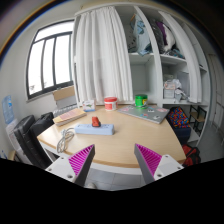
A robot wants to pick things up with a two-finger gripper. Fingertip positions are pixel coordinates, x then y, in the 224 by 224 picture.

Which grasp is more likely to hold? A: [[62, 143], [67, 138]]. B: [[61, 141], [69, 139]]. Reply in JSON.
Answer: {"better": "B", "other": "too_narrow"}

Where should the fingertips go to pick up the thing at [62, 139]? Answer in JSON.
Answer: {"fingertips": [[60, 135], [71, 138]]}

